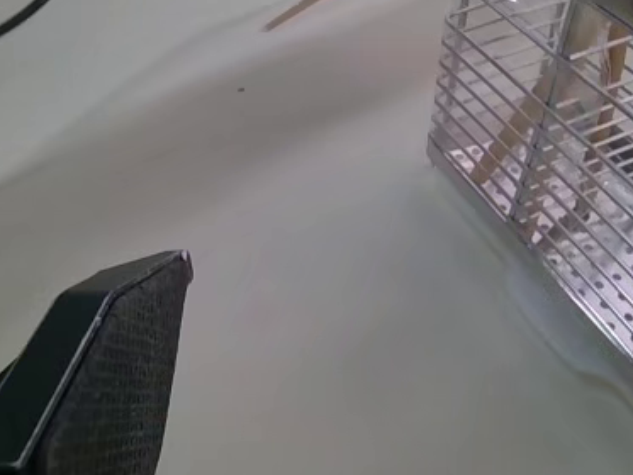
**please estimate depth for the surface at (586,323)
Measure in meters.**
0.271

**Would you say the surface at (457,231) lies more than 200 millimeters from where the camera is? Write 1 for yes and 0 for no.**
1

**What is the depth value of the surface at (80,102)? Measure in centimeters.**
36.5

